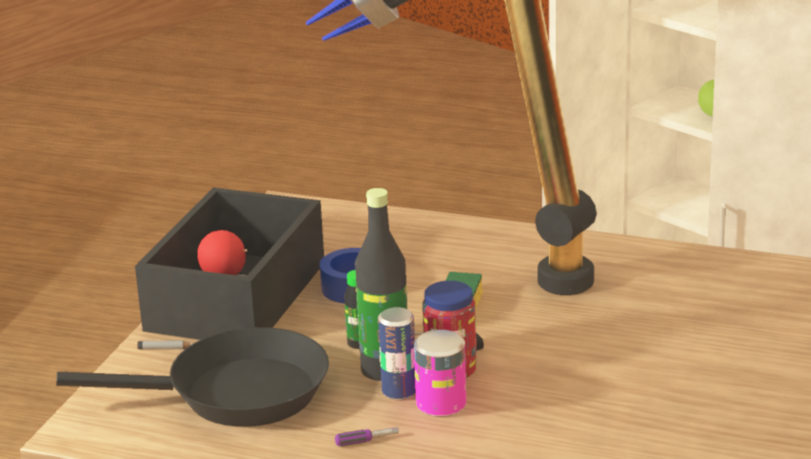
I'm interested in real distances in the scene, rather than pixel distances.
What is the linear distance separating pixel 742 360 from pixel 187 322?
34.35 inches

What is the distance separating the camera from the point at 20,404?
13.654ft

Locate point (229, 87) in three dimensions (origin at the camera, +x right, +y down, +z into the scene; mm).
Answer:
(-572, -461, 5857)

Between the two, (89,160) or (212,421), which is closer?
(212,421)

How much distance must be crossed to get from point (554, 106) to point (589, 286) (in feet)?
1.04

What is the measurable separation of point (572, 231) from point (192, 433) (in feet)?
2.31

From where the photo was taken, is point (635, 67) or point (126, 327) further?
point (126, 327)

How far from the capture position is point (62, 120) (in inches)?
222.73

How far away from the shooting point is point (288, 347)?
2.81 m

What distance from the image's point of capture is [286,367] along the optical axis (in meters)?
2.79

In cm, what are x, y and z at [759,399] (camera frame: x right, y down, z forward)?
(52.4, 25.1, 267.0)

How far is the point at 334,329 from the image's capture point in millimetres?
2902

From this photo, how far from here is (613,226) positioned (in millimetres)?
3949

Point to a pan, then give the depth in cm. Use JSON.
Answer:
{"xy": [233, 376], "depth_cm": 277.5}

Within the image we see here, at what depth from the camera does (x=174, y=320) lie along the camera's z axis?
288.7cm

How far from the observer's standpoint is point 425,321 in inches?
107.03

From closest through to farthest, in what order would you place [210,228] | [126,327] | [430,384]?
[430,384] < [210,228] < [126,327]

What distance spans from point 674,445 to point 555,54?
1.19 m
